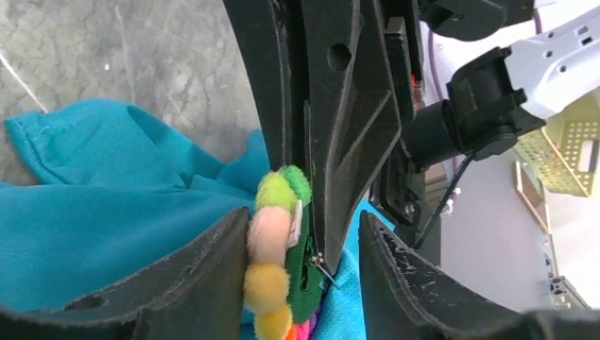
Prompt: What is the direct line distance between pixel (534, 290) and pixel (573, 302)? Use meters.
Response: around 0.150 m

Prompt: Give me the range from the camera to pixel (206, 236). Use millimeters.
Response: around 118 mm

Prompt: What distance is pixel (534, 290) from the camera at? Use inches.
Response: around 27.6 in

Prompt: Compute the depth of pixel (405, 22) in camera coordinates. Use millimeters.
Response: around 182 mm

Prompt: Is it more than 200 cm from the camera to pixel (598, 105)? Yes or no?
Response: no

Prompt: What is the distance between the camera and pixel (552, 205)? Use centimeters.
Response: around 94.8 cm

